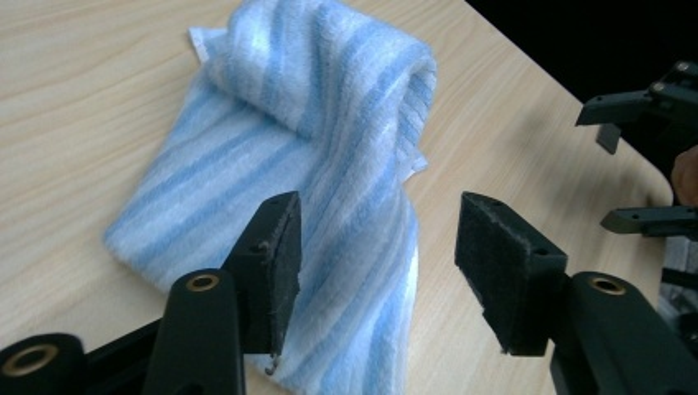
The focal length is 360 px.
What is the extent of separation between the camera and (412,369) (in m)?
0.179

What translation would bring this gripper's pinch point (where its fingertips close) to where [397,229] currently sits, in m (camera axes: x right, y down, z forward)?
(0.010, 0.005, 0.030)

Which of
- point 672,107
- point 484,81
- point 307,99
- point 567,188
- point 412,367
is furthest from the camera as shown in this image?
point 484,81

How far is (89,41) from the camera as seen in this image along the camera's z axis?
0.651ft

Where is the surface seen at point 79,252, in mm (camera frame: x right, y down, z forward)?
(-115, 23, 151)

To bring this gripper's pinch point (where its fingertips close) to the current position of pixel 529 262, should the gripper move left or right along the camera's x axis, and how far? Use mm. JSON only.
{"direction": "right", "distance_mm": 26}

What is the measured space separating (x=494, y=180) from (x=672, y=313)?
142.3 centimetres

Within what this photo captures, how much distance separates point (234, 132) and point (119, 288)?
0.273ft

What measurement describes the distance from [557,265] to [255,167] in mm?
123

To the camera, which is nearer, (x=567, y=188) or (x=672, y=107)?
(x=672, y=107)

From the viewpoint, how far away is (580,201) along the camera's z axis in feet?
0.959

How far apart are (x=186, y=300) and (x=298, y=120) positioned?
0.354 ft

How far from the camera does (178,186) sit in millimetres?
148

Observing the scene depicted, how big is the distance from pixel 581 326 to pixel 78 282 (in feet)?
0.573

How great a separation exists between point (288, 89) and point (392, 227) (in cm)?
7.2

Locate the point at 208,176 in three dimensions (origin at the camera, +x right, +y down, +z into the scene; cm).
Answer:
(-6.0, -0.9, 15.2)

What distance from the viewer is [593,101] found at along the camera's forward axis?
0.248 m

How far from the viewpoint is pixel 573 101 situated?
14.26 inches

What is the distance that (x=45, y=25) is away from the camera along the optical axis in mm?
193

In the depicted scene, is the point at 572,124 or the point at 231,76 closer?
the point at 231,76

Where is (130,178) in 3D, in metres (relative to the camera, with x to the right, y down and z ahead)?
(-0.106, -0.009, 0.173)

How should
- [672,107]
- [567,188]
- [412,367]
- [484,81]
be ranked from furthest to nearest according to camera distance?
[484,81], [567,188], [672,107], [412,367]

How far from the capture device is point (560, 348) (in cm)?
7.0

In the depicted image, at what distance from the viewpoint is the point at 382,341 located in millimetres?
158

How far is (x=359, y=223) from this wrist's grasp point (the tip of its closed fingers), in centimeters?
1.9

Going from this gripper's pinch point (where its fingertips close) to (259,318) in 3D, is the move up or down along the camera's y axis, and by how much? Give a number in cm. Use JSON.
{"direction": "down", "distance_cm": 1.8}

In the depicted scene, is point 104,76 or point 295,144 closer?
point 295,144
